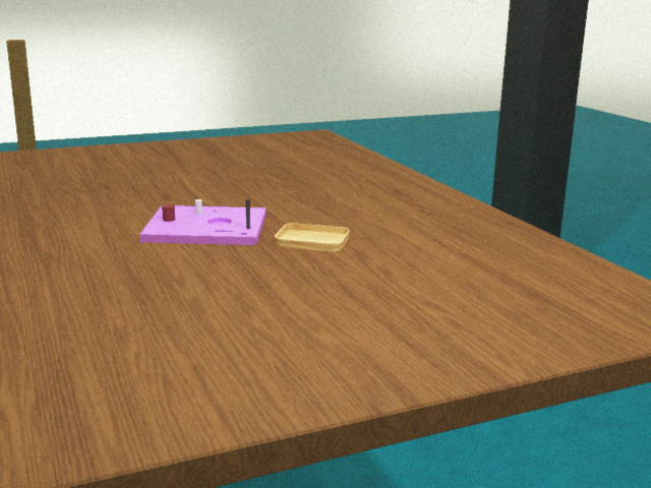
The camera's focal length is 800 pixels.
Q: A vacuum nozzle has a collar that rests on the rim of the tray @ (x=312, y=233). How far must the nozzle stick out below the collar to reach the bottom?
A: Approx. 0.8 cm
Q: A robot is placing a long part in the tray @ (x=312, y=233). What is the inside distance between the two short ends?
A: Approx. 7.7 cm
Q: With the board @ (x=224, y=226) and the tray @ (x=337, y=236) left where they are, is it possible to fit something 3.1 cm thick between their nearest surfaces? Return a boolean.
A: False
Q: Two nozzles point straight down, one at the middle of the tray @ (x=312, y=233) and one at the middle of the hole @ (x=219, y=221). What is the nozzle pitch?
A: Approx. 12.1 cm
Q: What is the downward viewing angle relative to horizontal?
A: Approx. 19°
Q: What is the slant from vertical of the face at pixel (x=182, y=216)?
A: Approx. 90°
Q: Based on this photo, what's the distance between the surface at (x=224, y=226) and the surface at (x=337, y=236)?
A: Approx. 13.7 cm
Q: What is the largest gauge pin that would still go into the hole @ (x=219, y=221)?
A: Approx. 3.0 cm
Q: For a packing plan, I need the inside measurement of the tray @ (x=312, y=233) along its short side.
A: Approx. 5.9 cm
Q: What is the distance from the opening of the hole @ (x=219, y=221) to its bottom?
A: Approx. 0.5 cm
